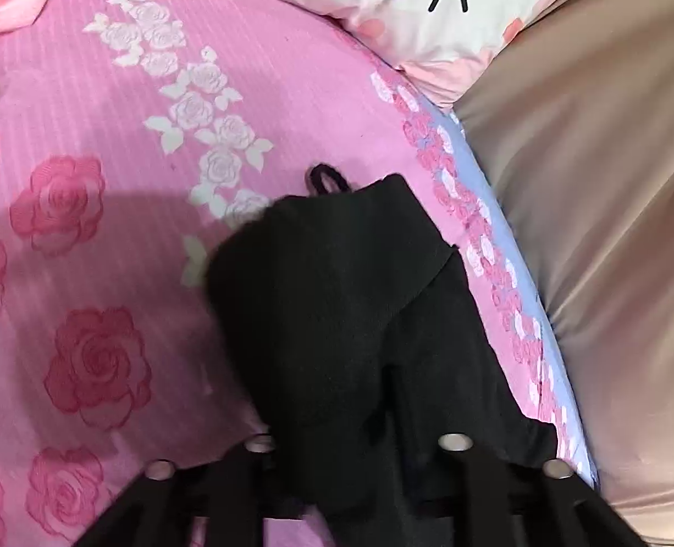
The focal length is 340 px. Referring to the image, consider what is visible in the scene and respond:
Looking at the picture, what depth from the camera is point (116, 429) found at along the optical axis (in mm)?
81

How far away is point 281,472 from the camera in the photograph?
0.080m

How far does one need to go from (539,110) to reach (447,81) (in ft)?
0.457

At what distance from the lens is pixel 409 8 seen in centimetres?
24.6

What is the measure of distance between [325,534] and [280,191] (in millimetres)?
164

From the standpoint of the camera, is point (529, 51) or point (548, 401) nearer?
point (529, 51)

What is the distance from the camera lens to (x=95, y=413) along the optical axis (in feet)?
0.257

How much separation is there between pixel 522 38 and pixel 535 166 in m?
0.194

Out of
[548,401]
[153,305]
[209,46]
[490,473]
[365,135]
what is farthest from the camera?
[548,401]

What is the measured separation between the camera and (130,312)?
3.87 inches

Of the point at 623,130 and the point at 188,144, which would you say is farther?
the point at 623,130

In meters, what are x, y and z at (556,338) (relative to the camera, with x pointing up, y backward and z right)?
(-0.113, -0.511, 0.394)

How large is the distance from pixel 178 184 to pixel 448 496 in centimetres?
14.2

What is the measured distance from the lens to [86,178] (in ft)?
0.317

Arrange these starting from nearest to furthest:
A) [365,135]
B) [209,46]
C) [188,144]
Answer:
[188,144] < [209,46] < [365,135]

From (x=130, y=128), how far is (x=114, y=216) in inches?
1.67

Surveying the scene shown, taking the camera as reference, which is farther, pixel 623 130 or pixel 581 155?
pixel 581 155

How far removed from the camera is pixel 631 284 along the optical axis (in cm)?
35.4

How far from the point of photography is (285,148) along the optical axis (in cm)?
17.8

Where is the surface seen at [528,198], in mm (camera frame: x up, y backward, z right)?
(118, -447, 286)

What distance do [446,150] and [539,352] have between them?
31.2cm

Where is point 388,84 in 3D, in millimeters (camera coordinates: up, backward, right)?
(200, -316, 51)

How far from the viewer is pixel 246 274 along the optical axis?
12.5 cm
